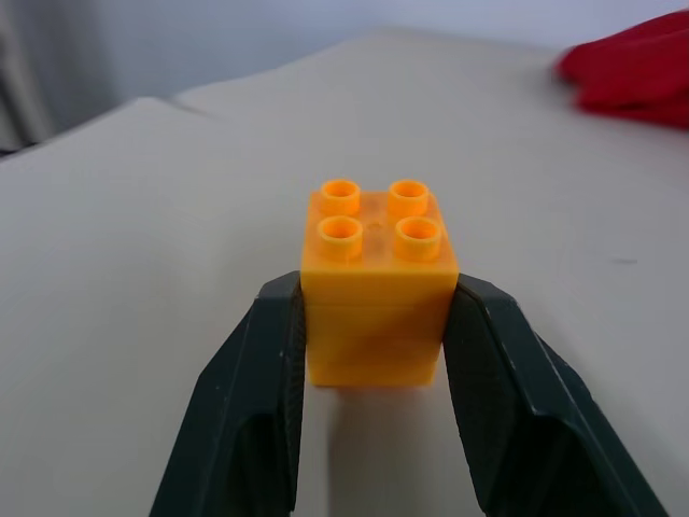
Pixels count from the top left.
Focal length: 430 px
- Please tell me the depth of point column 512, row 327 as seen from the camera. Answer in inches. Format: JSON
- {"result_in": 2.7}
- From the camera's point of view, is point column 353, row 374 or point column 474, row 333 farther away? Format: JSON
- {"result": "point column 353, row 374"}
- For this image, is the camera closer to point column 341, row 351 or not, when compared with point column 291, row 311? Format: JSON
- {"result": false}
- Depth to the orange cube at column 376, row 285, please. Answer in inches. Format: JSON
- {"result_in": 3.4}
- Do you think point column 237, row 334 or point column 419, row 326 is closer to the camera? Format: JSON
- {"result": "point column 237, row 334"}
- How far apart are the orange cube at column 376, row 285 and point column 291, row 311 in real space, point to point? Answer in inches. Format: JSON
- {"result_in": 0.7}
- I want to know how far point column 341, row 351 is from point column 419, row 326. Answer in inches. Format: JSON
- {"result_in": 0.8}
